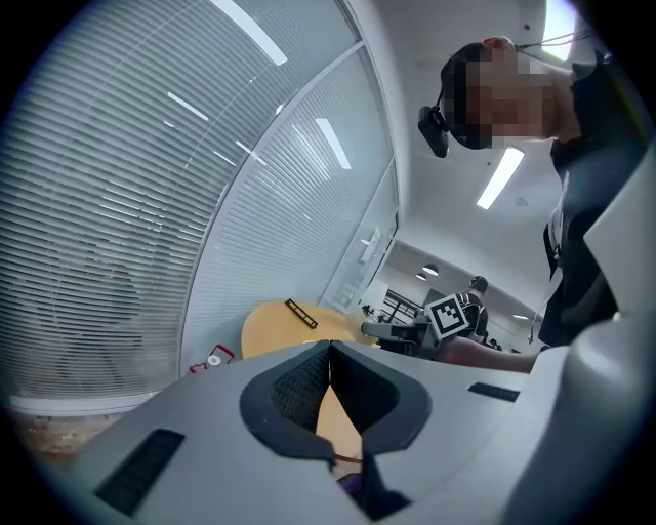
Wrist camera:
Prompt: Answer this for the image: point (x=343, y=254) closer to the camera than point (x=224, y=292)?
a. No b. Yes
Response: a.

Prompt: Point (x=377, y=273) is how far from the camera?
a. 22 ft b. 11 ft
Response: b.

Prompt: Estimate the real-world distance between point (x=219, y=304) and point (x=315, y=297).
a. 3 ft b. 1 ft
Response: a.

Prompt: what depth is point (x=219, y=304) at
Round it.
Response: 2 ft

Prompt: From where this photo was taken, how far away is point (x=315, y=297)?
a. 12 ft b. 3 ft c. 4 ft d. 7 ft
Response: c.

Prompt: Checking: how far is point (x=377, y=273) from point (x=224, y=292)?
a. 40 ft b. 25 ft c. 10 ft d. 16 ft
Response: c.

